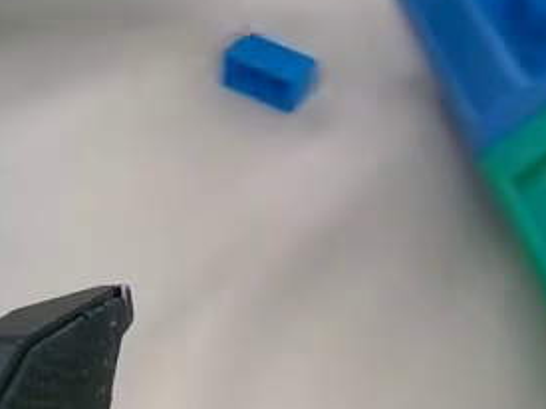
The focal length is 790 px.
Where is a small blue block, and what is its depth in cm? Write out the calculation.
Location: (273, 74)
Endpoints: (224, 54), (309, 89)
Size in pixels = √((309 - 224)² + (89 - 54)²) = 92 px
Real size ≈ 3.4 cm
Distance from the camera = focal length · real size / size in pixels = 790 · 3.4 / 92 = 29.2 cm
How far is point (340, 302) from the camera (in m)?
0.237
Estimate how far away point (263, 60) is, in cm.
29.2
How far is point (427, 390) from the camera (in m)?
0.219
